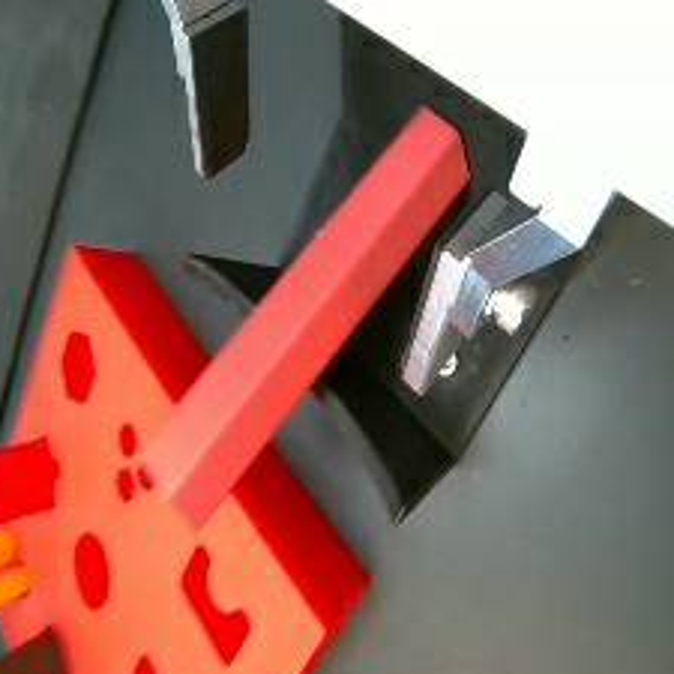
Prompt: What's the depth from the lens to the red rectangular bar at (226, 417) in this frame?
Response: It's 16.0 cm away.

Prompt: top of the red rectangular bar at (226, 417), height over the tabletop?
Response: Its top is 11.4 cm up.

